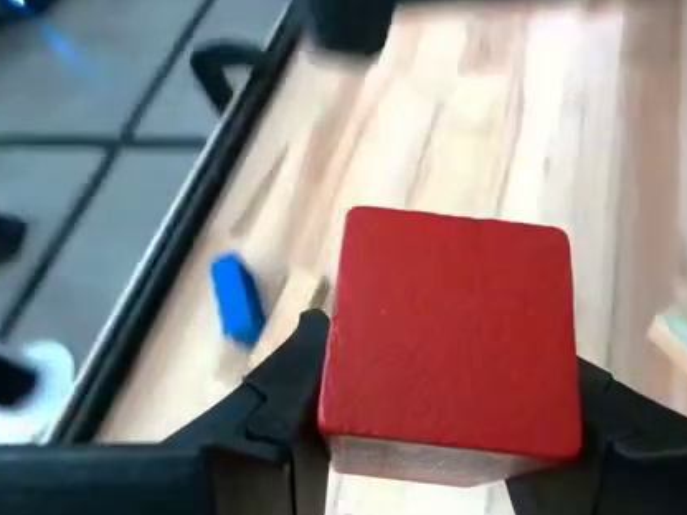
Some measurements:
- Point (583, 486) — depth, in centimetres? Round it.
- about 6 cm
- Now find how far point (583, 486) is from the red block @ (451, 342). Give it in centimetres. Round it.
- about 2 cm
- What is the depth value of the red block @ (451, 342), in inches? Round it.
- about 3 in
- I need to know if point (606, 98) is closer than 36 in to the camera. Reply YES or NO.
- YES
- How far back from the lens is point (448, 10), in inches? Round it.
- about 21 in
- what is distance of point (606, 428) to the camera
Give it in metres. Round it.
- about 0.06 m
